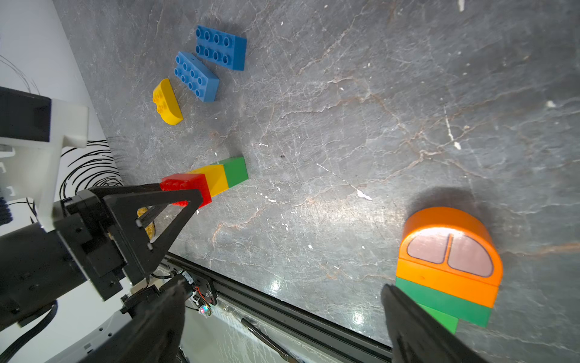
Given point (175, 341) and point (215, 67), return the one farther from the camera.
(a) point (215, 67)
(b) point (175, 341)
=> a
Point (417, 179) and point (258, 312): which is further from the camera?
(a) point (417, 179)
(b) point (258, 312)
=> b
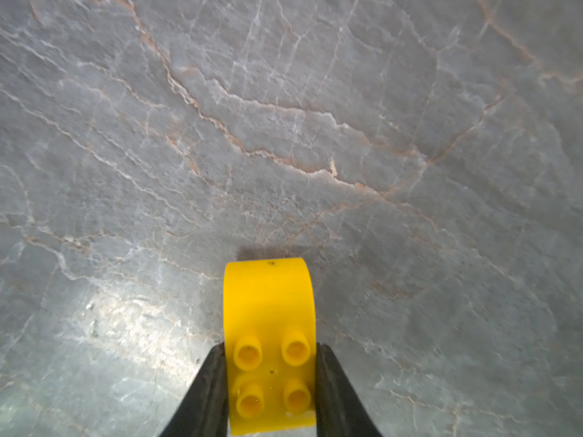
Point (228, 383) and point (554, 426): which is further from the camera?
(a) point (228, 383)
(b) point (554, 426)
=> b
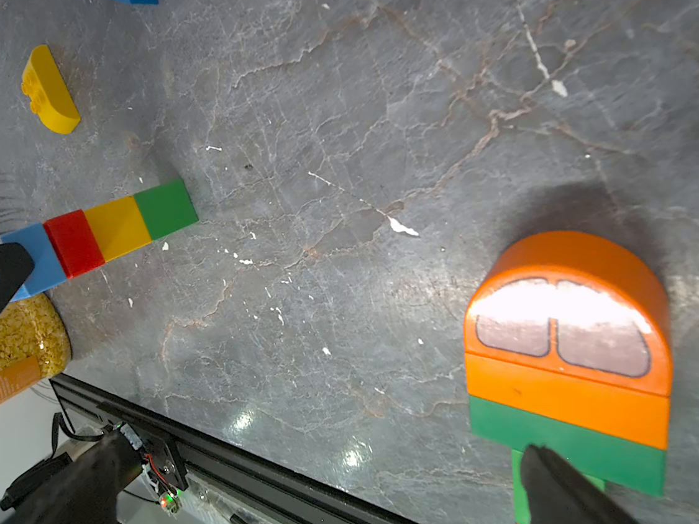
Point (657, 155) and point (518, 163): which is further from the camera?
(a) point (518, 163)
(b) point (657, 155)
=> a
